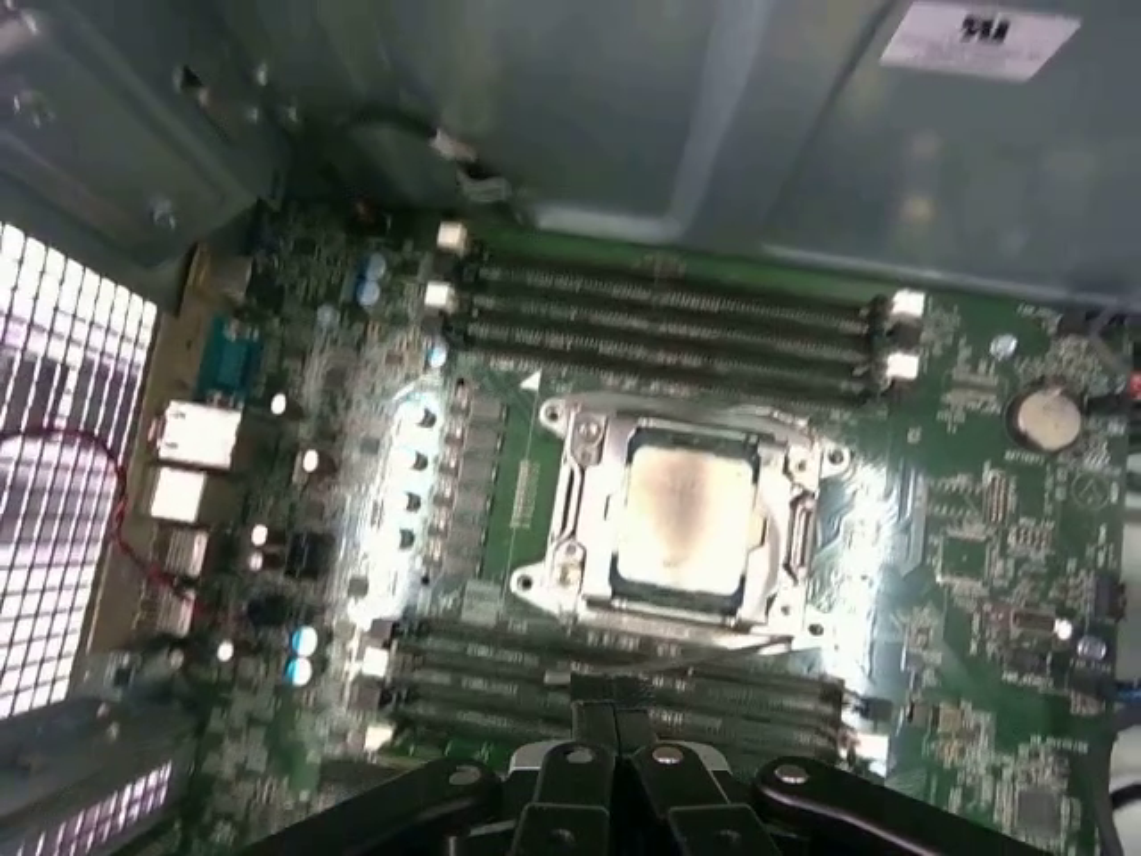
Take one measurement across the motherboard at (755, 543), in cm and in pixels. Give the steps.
True size ~ 29.6 cm
Opposite edges: (205, 528), (1118, 553)
Size in pixels = sqrt((1118 - 205)**2 + (553 - 528)**2) = 913 px
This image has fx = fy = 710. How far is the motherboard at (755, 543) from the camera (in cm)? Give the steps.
Depth = focal length * true size / size in pixels = 710 * 29.6 / 913 = 23.0 cm
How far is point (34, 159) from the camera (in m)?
0.143
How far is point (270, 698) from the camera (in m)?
0.229
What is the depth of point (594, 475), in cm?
23.0
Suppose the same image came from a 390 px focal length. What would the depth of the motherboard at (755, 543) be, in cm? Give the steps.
Depth = focal length * true size / size in pixels = 390 * 29.6 / 913 = 12.6 cm
